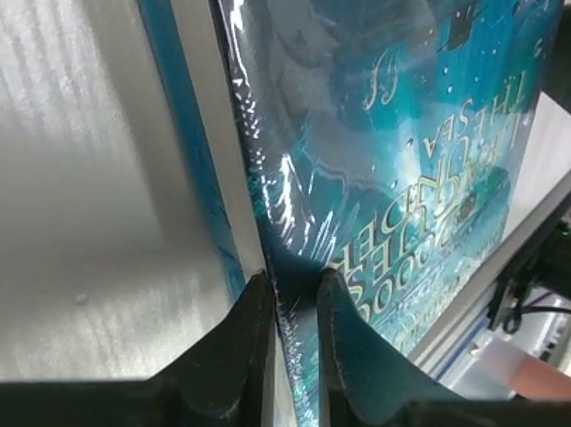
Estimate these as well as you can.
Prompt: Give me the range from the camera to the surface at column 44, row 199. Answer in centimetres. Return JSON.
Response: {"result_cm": 9.7}

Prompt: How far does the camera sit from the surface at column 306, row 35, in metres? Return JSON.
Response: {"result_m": 0.101}

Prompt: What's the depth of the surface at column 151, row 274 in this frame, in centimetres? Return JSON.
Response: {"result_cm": 12.7}

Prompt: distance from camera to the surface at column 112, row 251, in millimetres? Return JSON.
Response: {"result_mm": 115}

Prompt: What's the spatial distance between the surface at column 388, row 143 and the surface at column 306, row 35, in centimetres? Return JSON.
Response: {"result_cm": 4.5}

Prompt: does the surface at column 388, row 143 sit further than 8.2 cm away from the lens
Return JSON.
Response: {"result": true}

